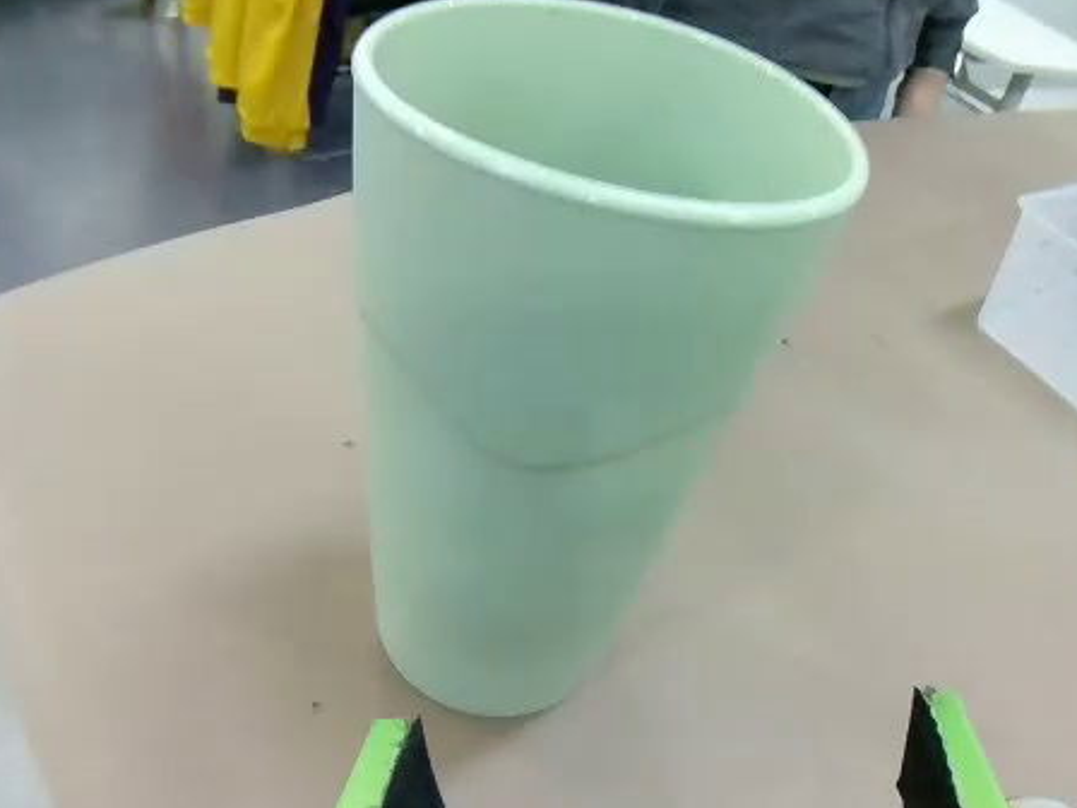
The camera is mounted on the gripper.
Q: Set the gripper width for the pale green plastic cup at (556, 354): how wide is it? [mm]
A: 71 millimeters
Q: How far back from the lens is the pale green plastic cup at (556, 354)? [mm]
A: 127 millimeters
